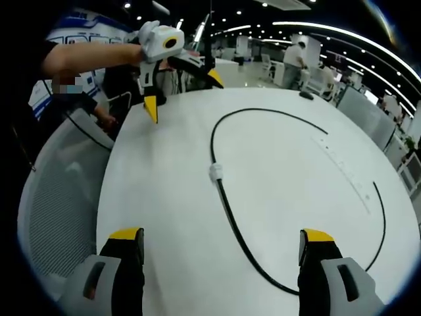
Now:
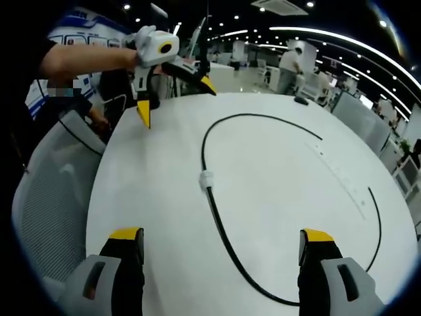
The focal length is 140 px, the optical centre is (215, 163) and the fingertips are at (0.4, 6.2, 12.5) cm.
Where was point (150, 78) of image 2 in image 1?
[155, 73]
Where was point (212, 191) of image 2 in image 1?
[222, 183]
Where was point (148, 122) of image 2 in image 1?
[155, 118]
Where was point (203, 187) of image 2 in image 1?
[213, 179]
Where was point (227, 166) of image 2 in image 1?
[236, 159]
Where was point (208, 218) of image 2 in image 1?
[219, 210]
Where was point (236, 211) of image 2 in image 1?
[246, 203]
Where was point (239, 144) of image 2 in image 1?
[247, 138]
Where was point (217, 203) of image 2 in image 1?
[227, 195]
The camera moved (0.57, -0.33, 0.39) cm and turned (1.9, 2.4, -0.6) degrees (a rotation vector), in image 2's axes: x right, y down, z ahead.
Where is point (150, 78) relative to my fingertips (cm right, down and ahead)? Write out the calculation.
In image 1: (155, 73)
Lens distortion: too large to triangulate
Depth by eye ≈ 20.7 cm
Right of the camera ≈ -12.4 cm
Down from the camera ≈ -16.1 cm
Offset = (right, down, depth) - fingertips = (-12.4, -16.1, 20.7) - (0.4, 6.2, 12.5) = (-12.8, -22.3, 8.2) cm
Between the fingers? no
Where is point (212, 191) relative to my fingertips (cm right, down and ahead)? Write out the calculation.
In image 1: (222, 183)
Lens distortion: small
With the camera's turn undone = (222, 183) rotated by (-1.9, -2.4, 0.6) degrees = (216, 188)
Disparity in x = 216 - 212 = 4 px, too small to triangulate
Depth by eye ≈ 23.7 cm
Right of the camera = (x - centre x) * depth / focal length = (212 - 215) * 23.7 / 140 = -0.5 cm
Down from the camera = (y - centre y) * depth / focal length = (191 - 163) * 23.7 / 140 = 4.7 cm
Offset = (right, down, depth) - fingertips = (-0.5, 4.7, 23.7) - (0.4, 6.2, 12.5) = (-0.9, -1.5, 11.2) cm
Between the fingers? no
